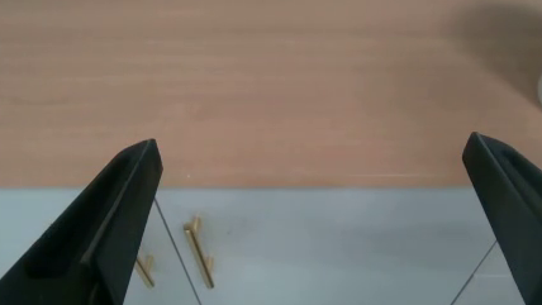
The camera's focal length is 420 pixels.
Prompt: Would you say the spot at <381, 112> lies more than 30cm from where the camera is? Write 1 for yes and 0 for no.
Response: 1

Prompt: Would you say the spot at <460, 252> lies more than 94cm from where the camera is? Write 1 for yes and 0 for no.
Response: 0

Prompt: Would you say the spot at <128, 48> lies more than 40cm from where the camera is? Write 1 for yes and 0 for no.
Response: 1

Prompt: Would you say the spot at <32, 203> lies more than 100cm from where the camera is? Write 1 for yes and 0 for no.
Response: 0

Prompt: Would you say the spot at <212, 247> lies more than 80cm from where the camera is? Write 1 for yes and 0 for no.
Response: 0

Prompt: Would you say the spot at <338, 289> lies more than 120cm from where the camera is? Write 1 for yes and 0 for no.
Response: 0

